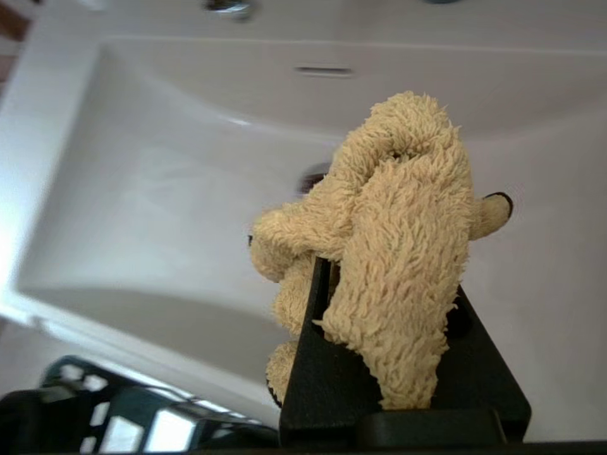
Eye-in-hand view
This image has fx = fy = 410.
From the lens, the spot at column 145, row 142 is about 56.5 cm away.
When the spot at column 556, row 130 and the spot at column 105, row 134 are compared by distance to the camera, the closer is the spot at column 556, row 130.
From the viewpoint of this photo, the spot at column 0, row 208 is 61.4 cm away.
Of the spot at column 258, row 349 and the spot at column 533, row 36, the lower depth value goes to the spot at column 533, row 36.
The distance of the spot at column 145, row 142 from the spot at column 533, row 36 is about 47.2 cm.
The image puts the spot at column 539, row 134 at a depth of 34.9 cm.
